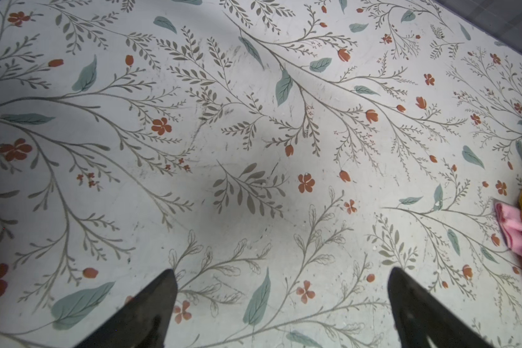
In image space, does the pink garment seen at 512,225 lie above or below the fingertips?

above

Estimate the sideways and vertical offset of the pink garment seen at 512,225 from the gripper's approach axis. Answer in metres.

0.241 metres to the right; 0.068 metres down

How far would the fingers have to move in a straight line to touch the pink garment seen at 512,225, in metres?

0.271 metres

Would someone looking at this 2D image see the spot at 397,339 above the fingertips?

no

